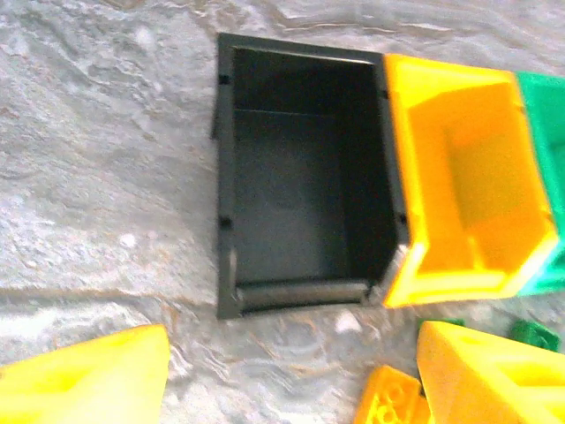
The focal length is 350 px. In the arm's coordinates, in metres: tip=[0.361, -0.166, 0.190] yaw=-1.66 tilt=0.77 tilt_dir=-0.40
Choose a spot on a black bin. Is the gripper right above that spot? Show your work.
Black bin: pixel (300, 203)
Going straight down, the gripper lands at: (226, 322)
Offset right in the picture ≈ 0.056 m
Offset up in the picture ≈ 0.093 m
Picture right, in the arm's axes = (cos(yaw), sin(yaw)) = (cos(-1.66), sin(-1.66)) = (-0.089, -0.996)
Picture up, in the arm's axes = (-sin(yaw), cos(yaw)) = (0.996, -0.089)
Move = offset right · picture right + offset up · picture up = 0.056 · (-0.089, -0.996) + 0.093 · (0.996, -0.089) = (0.088, -0.064) m
Goal = tip + move = (0.361, -0.166) + (0.088, -0.064) = (0.449, -0.230) m
Length of the move = √(0.088² + (-0.064)²) = 0.109 m
Lined up (within 0.02 m)? 0.109 ≥ 0.02, so no
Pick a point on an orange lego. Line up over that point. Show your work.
Orange lego: pixel (393, 402)
Going straight down, the gripper lands at: (226, 322)
Offset right in the picture ≈ 0.122 m
Offset up in the picture ≈ -0.057 m
Picture right, in the arm's axes = (cos(yaw), sin(yaw)) = (cos(-1.66), sin(-1.66)) = (-0.089, -0.996)
Picture up, in the arm's axes = (-sin(yaw), cos(yaw)) = (0.996, -0.089)
Move = offset right · picture right + offset up · picture up = 0.122 · (-0.089, -0.996) + (-0.057) · (0.996, -0.089) = (-0.068, -0.116) m
Goal = tip + move = (0.361, -0.166) + (-0.068, -0.116) = (0.293, -0.282) m
Length of the move = √((-0.068)² + (-0.116)²) = 0.134 m
Already lined up (within 0.02 m)? 0.134 ≥ 0.02, so no
